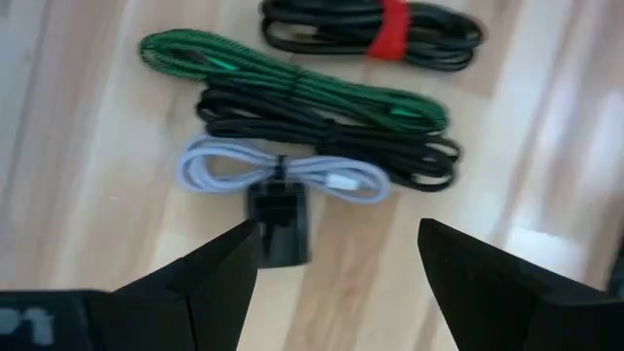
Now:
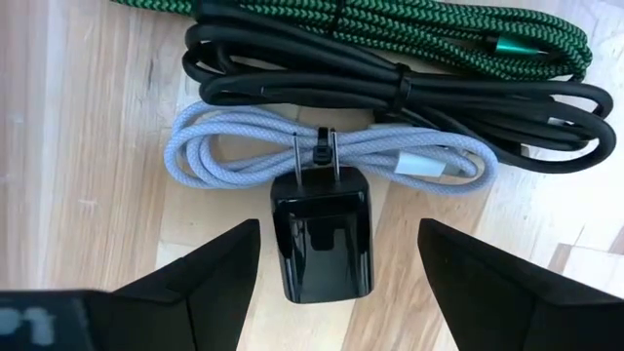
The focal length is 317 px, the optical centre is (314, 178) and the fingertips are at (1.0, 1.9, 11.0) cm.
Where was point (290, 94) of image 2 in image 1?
[261, 132]
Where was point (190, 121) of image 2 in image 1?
[195, 146]
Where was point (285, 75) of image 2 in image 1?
[259, 121]
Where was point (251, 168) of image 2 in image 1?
[233, 179]
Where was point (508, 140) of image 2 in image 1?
[397, 169]
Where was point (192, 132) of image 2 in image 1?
[196, 152]
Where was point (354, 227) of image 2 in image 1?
[297, 217]
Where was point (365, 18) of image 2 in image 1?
[309, 90]
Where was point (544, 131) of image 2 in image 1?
[419, 164]
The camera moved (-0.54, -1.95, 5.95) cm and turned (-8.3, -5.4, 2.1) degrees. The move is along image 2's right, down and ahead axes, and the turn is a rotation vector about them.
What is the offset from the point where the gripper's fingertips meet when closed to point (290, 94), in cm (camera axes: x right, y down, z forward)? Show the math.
In image 1: (261, 132)
Lens distortion: small
Corrected for the turn = (261, 132) rotated by (8.3, 5.4, -2.1) degrees = (288, 86)
Parallax in y = 86 - 94 = -8 px, too small to triangulate
Depth ≈ 10.2 cm
Right of the camera = (x - centre x) × depth / focal length = (290 - 314) × 10.2 / 317 = -0.8 cm
Down from the camera = (y - centre y) × depth / focal length = (94 - 178) × 10.2 / 317 = -2.7 cm
Offset = (right, down, depth) - fingertips = (-0.8, -2.7, 10.2) - (1.0, 1.9, 11.0) = (-1.8, -4.6, -0.8) cm
Between the fingers? no
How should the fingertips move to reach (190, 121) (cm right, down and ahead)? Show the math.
In image 1: (195, 146)
Lens distortion: small
Corrected for the turn = (195, 146) rotated by (8.3, 5.4, -2.1) degrees = (224, 104)
Parallax in x = 224 - 190 = 34 px
Pixels from centre = 224 - 314 = -90 px
Depth = (focal length × move right - pixels from centre × move ahead) / parallax = (317 × (-0.54) - (-90) × 5.95) / 34 = (-171.18 - (-535.5)) / 34 = 364.32 / 34 = 10.7 cm
Right of the camera = (x - centre x) × depth / focal length = (190 - 314) × 10.7 / 317 = -4.2 cm
Down from the camera = (y - centre y) × depth / focal length = (121 - 178) × 10.7 / 317 = -1.9 cm
Offset = (right, down, depth) - fingertips = (-4.2, -1.9, 10.7) - (1.0, 1.9, 11.0) = (-5.2, -3.8, -0.3) cm
Between the fingers? no
